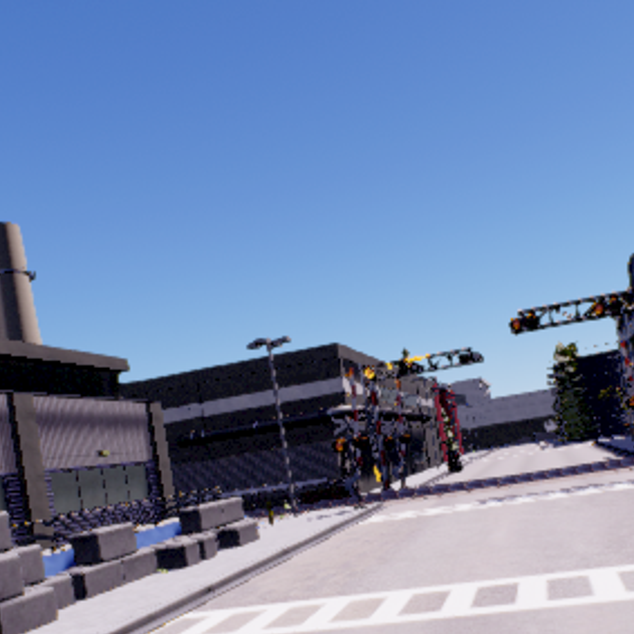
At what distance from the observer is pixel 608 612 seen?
34.5ft

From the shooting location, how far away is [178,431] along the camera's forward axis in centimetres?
5414

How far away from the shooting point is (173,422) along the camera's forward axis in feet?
178

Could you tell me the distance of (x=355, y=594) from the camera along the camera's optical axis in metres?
15.4

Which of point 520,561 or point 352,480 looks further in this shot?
point 352,480

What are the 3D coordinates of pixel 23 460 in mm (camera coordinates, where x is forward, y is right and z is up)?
(22654, -9044, -4676)

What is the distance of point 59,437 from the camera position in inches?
979

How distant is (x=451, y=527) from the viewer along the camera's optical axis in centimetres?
2482

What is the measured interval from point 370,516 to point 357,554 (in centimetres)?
1297

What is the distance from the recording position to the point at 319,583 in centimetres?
1765

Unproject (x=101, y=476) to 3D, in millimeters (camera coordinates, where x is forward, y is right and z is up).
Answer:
(26714, -7910, -6136)

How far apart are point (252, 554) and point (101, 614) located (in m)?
8.10

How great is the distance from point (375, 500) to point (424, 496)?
2.91 meters

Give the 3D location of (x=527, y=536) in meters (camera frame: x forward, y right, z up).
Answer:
(19.80, 6.21, -6.52)

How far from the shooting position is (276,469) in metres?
46.4

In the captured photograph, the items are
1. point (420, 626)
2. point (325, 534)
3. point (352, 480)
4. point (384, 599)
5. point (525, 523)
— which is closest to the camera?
point (420, 626)

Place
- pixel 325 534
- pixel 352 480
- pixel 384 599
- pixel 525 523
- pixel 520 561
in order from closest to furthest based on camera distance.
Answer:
pixel 384 599 → pixel 520 561 → pixel 525 523 → pixel 325 534 → pixel 352 480

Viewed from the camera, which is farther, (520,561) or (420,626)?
(520,561)

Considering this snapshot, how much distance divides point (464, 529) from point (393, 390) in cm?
4574

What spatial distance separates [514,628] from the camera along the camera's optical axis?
34.6ft

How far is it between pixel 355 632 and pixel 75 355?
100ft

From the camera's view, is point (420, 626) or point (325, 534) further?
point (325, 534)

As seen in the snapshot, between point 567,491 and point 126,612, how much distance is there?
21.7 metres
